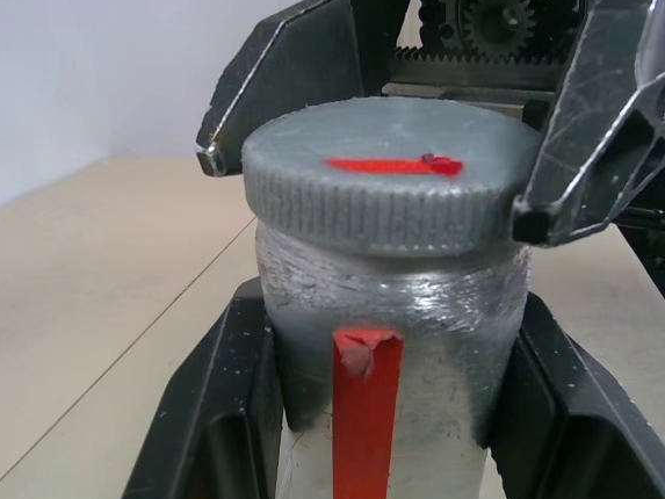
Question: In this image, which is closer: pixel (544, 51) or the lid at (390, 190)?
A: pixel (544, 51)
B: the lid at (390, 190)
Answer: B

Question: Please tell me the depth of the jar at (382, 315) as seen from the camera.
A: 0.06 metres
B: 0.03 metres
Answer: A

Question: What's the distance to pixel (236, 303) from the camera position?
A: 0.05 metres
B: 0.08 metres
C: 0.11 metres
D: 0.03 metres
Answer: B

